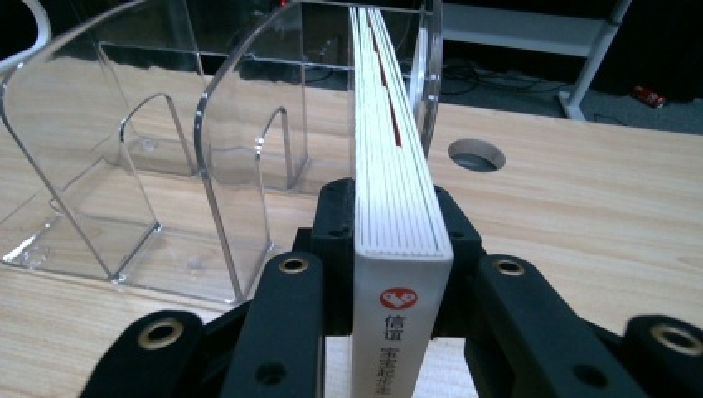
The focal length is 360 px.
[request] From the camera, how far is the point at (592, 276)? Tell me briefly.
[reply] Estimated at 9.0 in.
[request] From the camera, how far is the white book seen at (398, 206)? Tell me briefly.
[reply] Estimated at 3.1 in.
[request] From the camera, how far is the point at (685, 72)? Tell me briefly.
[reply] Estimated at 66.3 in.
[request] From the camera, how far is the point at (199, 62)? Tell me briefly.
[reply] Estimated at 10.1 in.
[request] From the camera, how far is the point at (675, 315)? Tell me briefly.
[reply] Estimated at 8.3 in.
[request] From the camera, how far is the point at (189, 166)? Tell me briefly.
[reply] Estimated at 11.4 in.
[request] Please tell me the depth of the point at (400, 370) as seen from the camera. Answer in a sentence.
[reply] I'd estimate 3.4 in.
